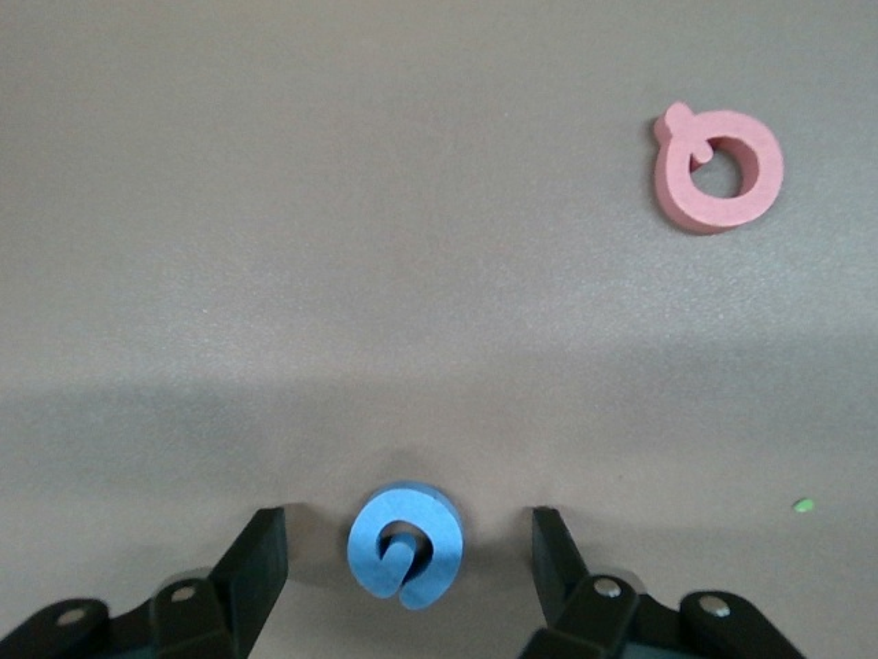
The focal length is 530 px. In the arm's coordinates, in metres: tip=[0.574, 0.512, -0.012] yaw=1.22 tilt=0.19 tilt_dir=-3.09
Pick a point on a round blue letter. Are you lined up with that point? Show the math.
Round blue letter: at (406, 542)
Going straight down, the gripper lands at: (407, 525)
Error right in the picture ≈ 0.002 m
Error up in the picture ≈ 0.001 m
Picture right, in the arm's axes = (cos(yaw), sin(yaw)) = (cos(1.22), sin(1.22)) = (0.344, 0.939)
Picture up, in the arm's axes = (-sin(yaw), cos(yaw)) = (-0.939, 0.344)
Move = error right × picture right + error up × picture up = 0.002 × (0.344, 0.939) + 0.001 × (-0.939, 0.344) = (0.000, 0.002) m
New position = tip + move = (0.574, 0.512) + (0.000, 0.002) = (0.574, 0.514) m
Distance to move = √(0.000² + 0.002²) = 0.002 m
Lined up (within 0.02 m)? 0.002 < 0.02, so yes
